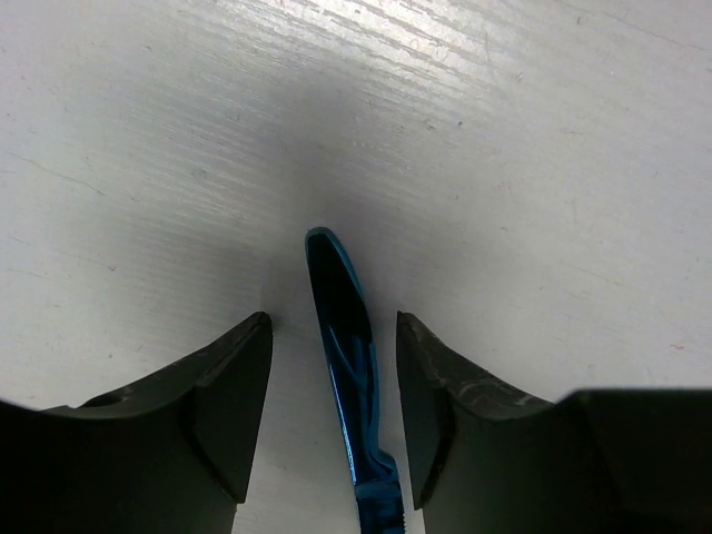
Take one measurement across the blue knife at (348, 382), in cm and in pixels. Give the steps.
Physical size ≈ 1.6 cm
Edge pixels: (332, 386), (377, 377)
Size in the image = sqrt((377 - 332)^2 + (386 - 377)^2) = 46 px
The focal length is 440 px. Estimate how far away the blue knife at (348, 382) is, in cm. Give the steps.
Depth = focal length * physical size / size in the image = 440 * 1.6 / 46 = 15.3 cm
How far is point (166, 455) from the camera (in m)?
0.067
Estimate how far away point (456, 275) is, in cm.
14.5
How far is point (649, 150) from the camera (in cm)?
13.0
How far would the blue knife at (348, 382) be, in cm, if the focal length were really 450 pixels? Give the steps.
Depth = focal length * physical size / size in the image = 450 * 1.6 / 46 = 15.7 cm
